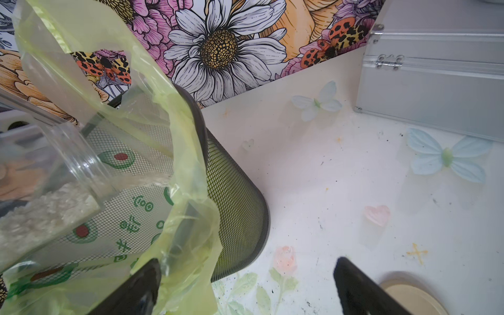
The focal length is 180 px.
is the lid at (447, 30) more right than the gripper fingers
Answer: yes
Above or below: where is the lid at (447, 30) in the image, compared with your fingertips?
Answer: above
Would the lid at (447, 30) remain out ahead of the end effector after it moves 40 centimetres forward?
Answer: no
